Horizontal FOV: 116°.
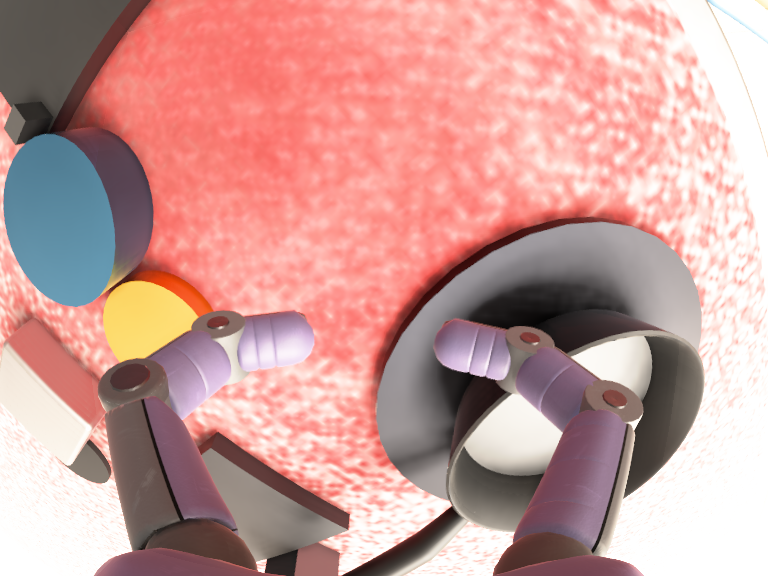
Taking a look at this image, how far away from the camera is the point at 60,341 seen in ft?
0.668

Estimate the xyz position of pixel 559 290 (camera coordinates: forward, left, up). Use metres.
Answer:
(0.178, -0.089, -0.001)

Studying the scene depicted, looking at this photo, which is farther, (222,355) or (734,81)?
(734,81)

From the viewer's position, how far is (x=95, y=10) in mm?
108

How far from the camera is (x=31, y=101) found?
0.402 ft

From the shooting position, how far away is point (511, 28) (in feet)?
0.443

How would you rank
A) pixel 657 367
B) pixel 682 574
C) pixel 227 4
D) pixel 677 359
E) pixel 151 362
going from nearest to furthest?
pixel 151 362 < pixel 227 4 < pixel 677 359 < pixel 657 367 < pixel 682 574

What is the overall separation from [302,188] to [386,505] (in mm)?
245

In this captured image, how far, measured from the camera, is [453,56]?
14.2cm

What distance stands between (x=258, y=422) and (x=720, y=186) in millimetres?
333

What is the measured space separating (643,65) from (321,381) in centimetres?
24.9

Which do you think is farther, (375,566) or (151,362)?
(375,566)

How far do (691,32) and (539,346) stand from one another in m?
0.219

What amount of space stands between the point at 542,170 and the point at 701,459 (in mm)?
381

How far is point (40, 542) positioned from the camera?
432 millimetres

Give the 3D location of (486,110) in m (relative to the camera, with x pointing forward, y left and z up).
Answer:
(0.152, -0.046, 0.079)

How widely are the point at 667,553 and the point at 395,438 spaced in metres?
0.634

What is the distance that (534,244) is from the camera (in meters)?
0.167

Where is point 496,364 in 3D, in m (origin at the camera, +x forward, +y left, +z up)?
(0.109, -0.034, -0.023)

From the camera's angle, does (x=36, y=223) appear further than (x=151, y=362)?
Yes

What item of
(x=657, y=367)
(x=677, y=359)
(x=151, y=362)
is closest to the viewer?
(x=151, y=362)

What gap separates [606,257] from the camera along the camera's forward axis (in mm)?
170

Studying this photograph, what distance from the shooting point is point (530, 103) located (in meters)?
0.150
